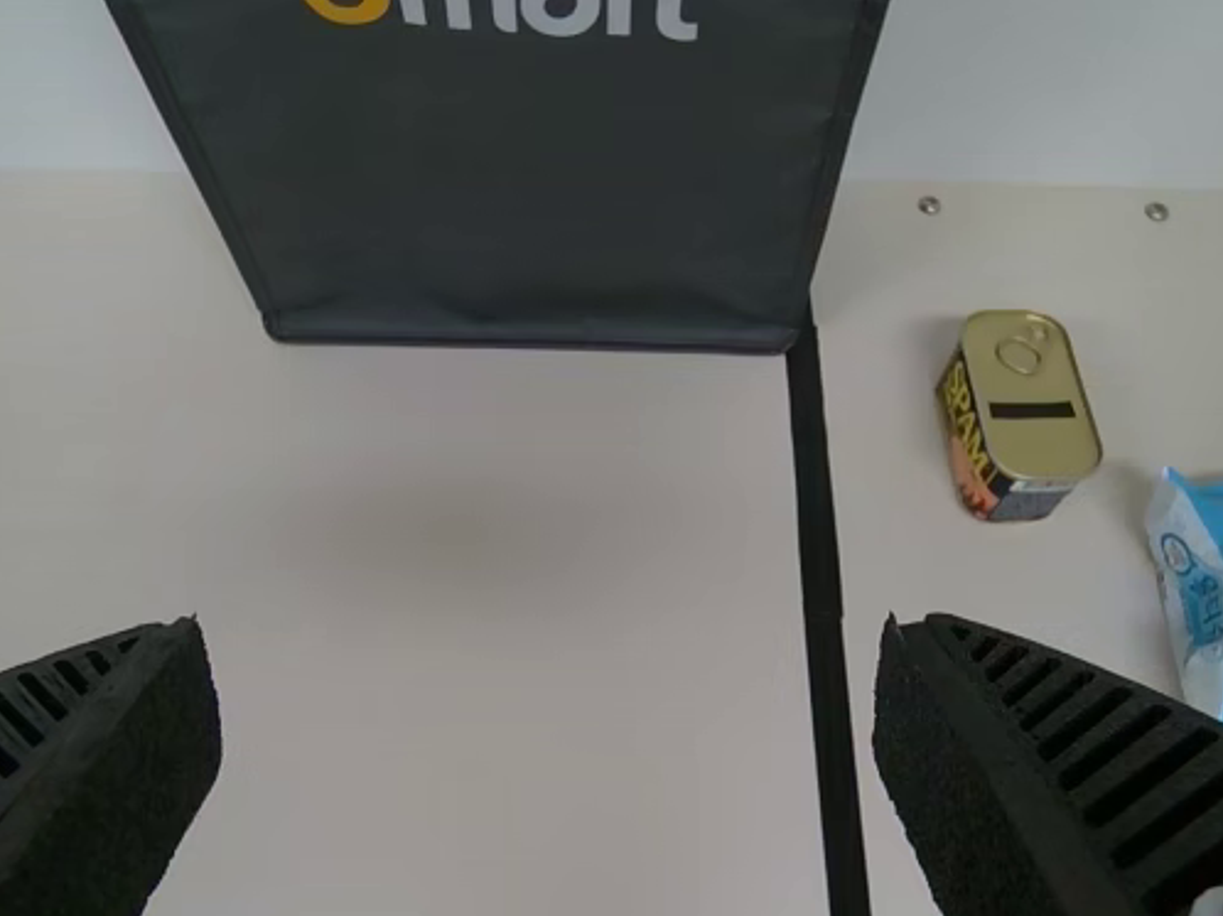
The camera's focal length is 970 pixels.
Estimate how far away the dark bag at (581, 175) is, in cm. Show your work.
Actual span ~ 29.7 cm
Endpoints: (192, 175), (838, 175)
Apparent span = 838 - 192 = 646 px
Depth = focal length * actual span / apparent span = 970 * 29.7 / 646 = 44.6 cm
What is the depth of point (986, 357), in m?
0.484
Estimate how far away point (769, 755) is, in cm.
44.4
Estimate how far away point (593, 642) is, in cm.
46.7
